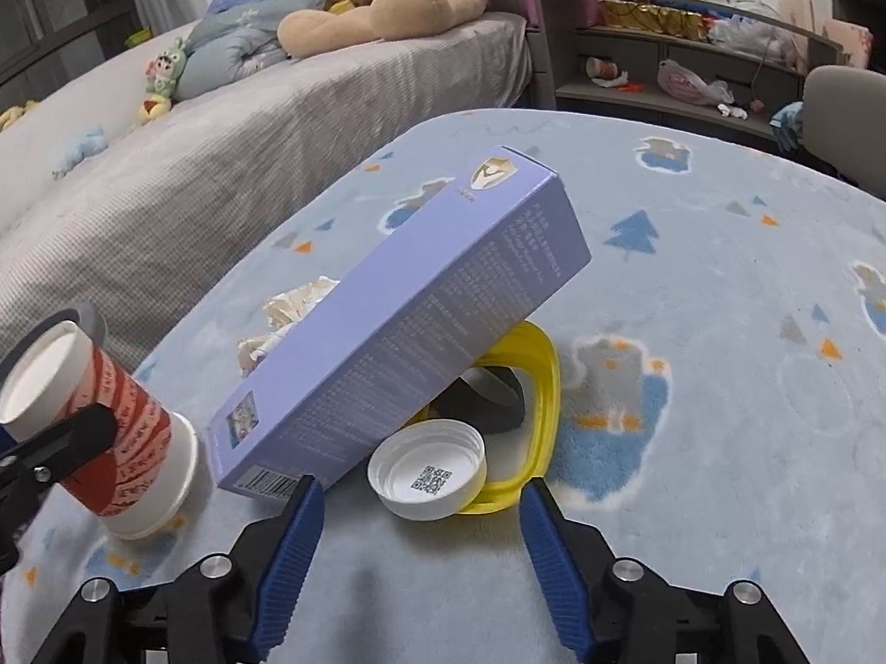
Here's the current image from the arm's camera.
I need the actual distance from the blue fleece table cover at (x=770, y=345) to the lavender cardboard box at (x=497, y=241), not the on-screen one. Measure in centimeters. 16.2 cm
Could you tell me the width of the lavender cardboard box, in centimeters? 5.2 cm
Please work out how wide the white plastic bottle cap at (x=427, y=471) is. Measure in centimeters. 3.9 cm
